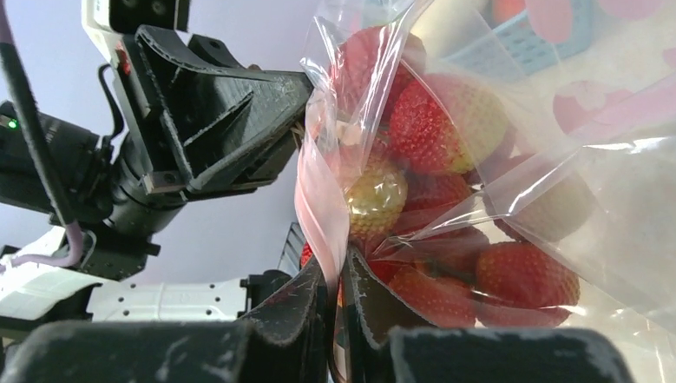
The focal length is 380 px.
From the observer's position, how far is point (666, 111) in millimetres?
252

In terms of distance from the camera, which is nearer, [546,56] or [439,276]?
[439,276]

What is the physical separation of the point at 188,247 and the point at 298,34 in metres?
0.489

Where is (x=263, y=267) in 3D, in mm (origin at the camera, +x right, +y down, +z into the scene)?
(-171, 174, 864)

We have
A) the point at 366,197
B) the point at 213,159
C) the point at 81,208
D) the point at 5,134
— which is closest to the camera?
the point at 366,197

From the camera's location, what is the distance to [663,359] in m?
0.226

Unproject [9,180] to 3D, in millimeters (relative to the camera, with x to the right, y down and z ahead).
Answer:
(-197, -7, 228)

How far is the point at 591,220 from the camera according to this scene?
10.94 inches

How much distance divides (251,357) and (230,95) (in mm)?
171

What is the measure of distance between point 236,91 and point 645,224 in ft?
0.902

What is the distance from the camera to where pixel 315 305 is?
0.087 meters

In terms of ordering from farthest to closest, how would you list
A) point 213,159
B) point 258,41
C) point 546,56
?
point 258,41
point 546,56
point 213,159

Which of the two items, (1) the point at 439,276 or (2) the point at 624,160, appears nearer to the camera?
(1) the point at 439,276

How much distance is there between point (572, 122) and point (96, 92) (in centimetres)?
71.4

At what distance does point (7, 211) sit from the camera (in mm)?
601

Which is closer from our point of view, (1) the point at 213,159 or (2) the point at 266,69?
(1) the point at 213,159

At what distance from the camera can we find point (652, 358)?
9.13 inches

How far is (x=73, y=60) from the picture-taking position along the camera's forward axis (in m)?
0.633

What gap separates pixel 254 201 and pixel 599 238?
2.185 ft

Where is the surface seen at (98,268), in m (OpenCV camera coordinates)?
(-0.192, 0.062, 0.303)

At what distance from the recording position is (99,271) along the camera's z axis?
1.010 feet

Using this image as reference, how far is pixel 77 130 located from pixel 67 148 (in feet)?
0.050

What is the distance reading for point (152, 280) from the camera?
0.775 meters
